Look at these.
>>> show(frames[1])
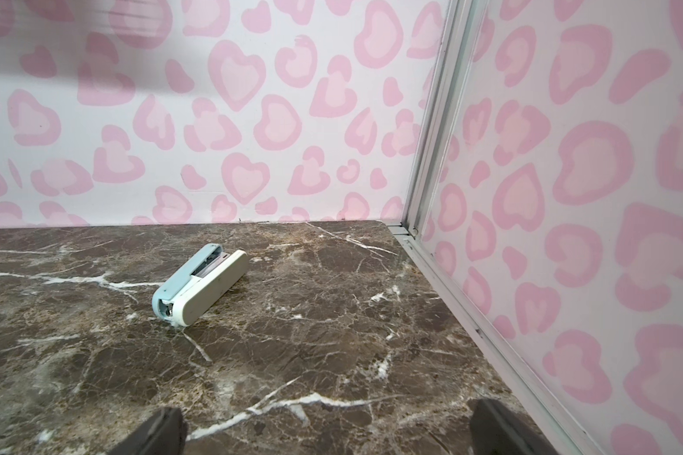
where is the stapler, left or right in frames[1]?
Left
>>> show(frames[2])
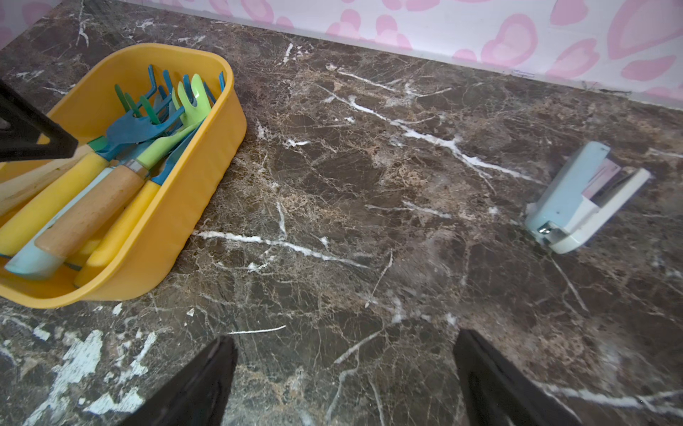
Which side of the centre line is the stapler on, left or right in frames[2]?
Right
